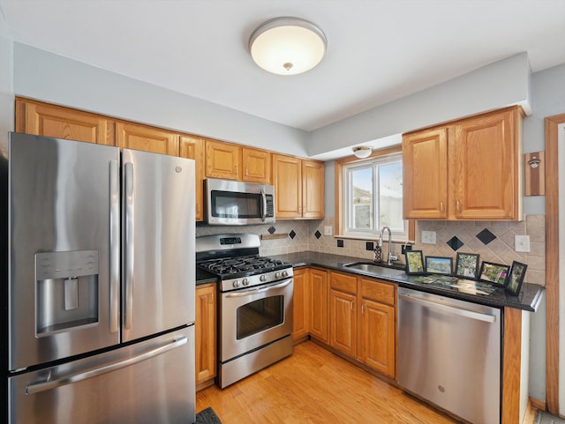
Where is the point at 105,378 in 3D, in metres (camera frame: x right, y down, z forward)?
(-0.95, 0.89, 1.36)

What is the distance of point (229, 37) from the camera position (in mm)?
1498

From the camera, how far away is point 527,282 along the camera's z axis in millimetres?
1851

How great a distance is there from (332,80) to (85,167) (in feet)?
5.72

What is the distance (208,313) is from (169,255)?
27.8 inches

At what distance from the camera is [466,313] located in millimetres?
1642

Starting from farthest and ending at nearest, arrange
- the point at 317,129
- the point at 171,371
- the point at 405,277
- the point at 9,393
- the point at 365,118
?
the point at 317,129
the point at 365,118
the point at 405,277
the point at 171,371
the point at 9,393

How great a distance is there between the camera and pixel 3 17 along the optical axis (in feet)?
4.40

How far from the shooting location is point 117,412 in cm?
139

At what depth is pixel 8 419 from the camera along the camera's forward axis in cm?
116

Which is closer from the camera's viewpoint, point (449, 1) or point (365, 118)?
point (449, 1)

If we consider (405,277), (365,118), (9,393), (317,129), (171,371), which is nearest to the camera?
(9,393)

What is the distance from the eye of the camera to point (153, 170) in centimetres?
153

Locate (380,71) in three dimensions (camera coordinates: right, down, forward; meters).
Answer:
(0.72, -1.03, 1.86)

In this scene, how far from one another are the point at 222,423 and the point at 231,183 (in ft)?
6.10

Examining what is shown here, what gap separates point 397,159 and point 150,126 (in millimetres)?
2420

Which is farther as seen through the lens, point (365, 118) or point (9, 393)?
point (365, 118)

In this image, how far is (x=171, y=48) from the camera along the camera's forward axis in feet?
5.23

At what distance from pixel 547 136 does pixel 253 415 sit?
2.87 metres

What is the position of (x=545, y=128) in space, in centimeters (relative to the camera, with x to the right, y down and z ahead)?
(187, -60, 181)

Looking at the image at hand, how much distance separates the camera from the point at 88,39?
1.51 m

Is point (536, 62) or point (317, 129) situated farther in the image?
point (317, 129)

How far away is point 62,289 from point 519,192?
2.77m
